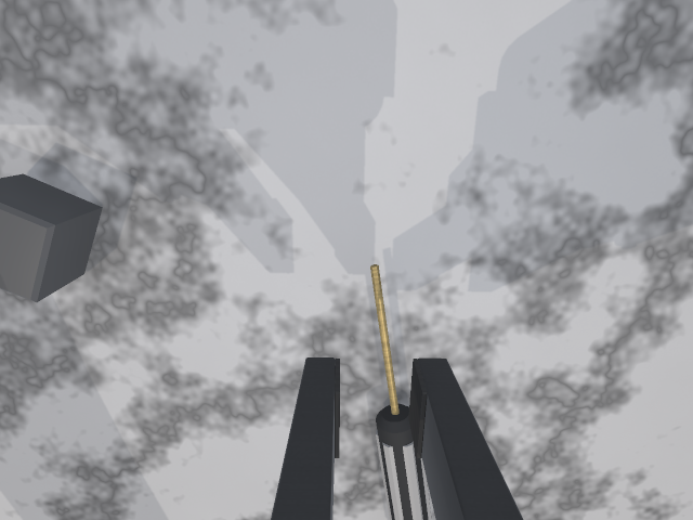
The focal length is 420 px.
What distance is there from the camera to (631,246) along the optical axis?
16.4 cm

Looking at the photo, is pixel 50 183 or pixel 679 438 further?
pixel 679 438

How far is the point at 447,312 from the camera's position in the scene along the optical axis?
174 mm

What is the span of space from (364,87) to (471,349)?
0.11 m

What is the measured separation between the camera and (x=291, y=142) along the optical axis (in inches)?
6.00

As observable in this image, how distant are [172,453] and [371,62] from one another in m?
0.19

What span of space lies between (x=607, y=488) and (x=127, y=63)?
276 millimetres

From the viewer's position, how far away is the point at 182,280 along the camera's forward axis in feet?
0.56

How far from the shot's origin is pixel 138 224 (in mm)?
163

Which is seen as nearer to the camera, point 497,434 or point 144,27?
point 144,27

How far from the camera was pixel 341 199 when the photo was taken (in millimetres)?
159

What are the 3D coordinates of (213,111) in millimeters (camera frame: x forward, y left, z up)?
(149, 47, 53)

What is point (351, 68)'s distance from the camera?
0.474 feet

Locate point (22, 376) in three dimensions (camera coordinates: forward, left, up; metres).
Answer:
(0.186, 0.144, -0.052)

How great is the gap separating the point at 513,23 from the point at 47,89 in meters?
0.16

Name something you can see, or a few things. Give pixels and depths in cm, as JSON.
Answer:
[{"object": "block", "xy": [42, 236], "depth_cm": 13.4}, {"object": "screwdriver", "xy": [397, 439], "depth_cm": 17.3}]

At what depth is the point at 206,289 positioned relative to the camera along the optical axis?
6.76 inches
